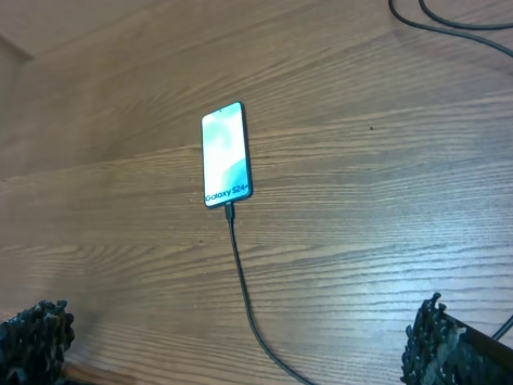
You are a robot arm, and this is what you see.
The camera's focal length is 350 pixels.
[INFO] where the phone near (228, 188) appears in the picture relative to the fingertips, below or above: Above
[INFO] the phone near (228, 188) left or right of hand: Left
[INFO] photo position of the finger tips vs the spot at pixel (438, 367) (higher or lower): Higher
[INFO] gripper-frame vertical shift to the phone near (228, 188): Down: 12.8 cm
